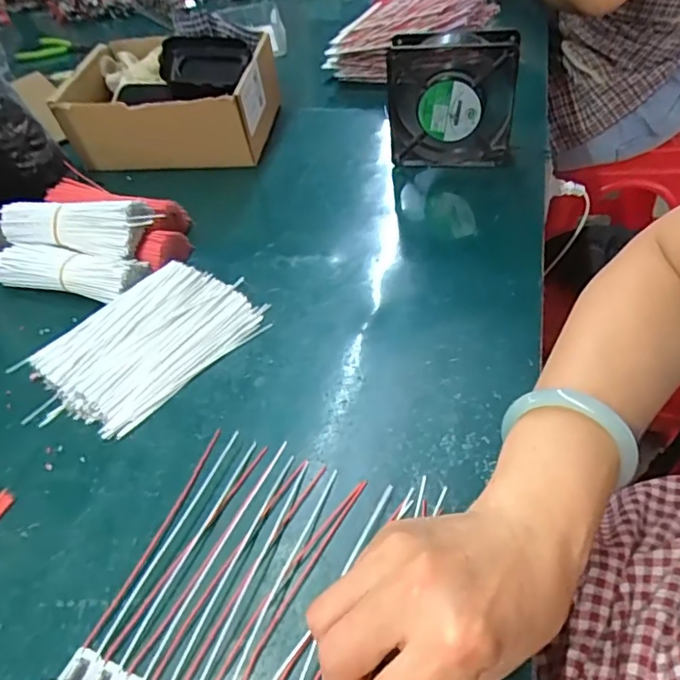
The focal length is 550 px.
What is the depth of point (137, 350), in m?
0.410
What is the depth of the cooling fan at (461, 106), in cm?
53.9
